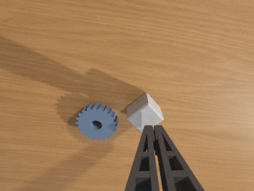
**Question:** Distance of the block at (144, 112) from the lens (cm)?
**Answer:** 10.7cm, roughly.

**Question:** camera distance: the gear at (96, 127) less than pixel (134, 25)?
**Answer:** no

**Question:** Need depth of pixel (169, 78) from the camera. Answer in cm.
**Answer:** Around 11.8cm.

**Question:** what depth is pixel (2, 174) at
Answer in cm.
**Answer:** It's 18.5cm away.

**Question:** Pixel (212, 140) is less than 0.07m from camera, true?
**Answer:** no

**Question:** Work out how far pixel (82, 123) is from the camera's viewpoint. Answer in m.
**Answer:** Pixel (82, 123) sits about 0.131m away.

